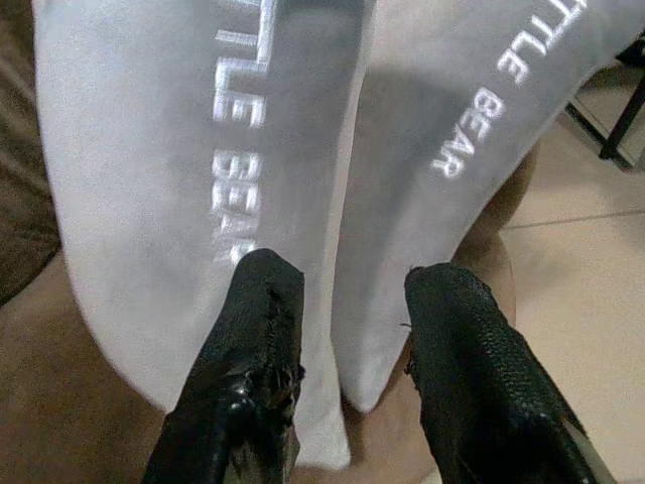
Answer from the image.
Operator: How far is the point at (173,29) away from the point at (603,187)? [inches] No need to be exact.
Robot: 45 inches.
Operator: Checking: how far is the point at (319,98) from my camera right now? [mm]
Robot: 177 millimetres.
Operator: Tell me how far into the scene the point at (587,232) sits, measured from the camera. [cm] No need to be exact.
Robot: 94 centimetres.
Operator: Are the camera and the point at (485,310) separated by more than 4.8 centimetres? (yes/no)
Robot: Yes.
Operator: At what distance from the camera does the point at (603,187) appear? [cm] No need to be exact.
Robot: 101 centimetres.
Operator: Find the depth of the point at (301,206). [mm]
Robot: 202 millimetres.
